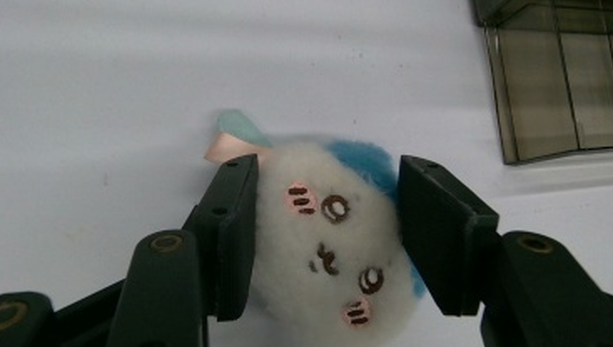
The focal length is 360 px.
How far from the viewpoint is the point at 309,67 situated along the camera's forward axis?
14.2cm

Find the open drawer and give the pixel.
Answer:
[573, 90]

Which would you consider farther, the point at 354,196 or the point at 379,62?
the point at 379,62

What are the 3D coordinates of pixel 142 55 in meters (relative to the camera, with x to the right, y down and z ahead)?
(-0.057, -0.041, 0.126)

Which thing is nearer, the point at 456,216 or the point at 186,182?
the point at 456,216

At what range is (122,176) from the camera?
11.7 centimetres

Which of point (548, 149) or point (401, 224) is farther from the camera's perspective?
point (548, 149)

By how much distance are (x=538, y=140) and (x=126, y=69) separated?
16.7 centimetres

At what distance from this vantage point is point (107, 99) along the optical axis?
0.393 ft

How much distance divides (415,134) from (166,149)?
0.10 metres

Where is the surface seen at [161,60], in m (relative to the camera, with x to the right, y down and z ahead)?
(-0.051, -0.039, 0.127)

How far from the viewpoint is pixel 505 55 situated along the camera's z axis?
0.538 feet

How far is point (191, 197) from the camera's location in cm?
12.1

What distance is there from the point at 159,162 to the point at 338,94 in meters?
0.07

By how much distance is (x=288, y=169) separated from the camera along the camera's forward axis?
0.09 m

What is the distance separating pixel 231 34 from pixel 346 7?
2.00 inches

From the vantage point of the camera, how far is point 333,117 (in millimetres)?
141

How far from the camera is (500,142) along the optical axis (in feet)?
0.53
